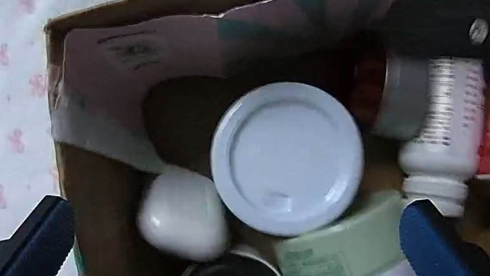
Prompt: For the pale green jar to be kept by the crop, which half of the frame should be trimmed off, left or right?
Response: left

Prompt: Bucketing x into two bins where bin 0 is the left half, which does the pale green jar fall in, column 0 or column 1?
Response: column 1

